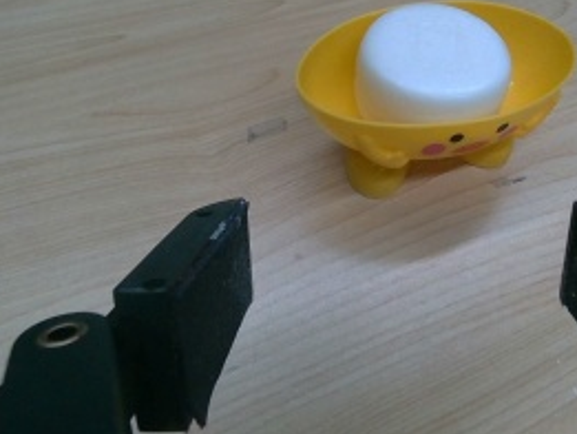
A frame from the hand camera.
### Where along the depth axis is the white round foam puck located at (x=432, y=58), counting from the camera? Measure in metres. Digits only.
0.193

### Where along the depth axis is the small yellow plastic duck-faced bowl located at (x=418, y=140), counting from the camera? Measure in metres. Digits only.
0.188

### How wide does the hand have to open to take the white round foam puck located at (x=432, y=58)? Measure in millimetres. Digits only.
63

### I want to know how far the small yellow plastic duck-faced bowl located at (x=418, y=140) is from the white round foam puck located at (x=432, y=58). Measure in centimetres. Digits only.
3.4

